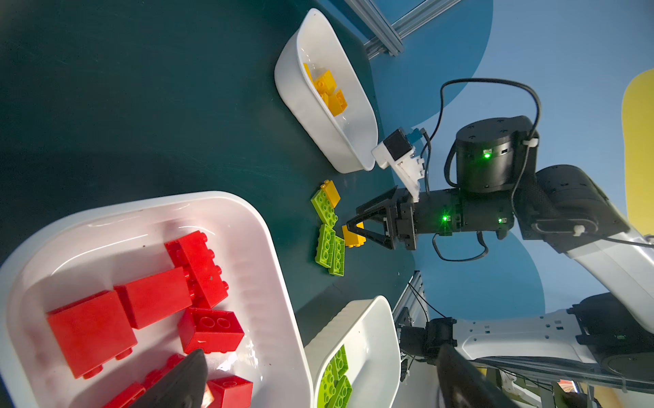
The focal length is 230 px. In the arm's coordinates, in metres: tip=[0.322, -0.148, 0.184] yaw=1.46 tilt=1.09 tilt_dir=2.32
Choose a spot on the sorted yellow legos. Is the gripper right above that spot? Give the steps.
Sorted yellow legos: at (329, 89)
Going straight down, the gripper lands at: (164, 321)
Error right in the image ~ 0.198 m
Error up in the image ~ 0.352 m
Image right, in the arm's axes = (cos(yaw), sin(yaw)) = (cos(1.46), sin(1.46)) = (0.111, 0.994)
Image up, in the arm's axes = (-sin(yaw), cos(yaw)) = (-0.994, 0.111)
Move = error right * image right + error up * image up = 0.198 * (0.111, 0.994) + 0.352 * (-0.994, 0.111) = (-0.328, 0.236) m
Goal = tip + move = (0.322, -0.148) + (-0.328, 0.236) = (-0.006, 0.088) m
Distance to move = sqrt((-0.328)**2 + 0.236**2) = 0.404 m
Lined up (within 0.02 m)? 0.404 >= 0.02, so no
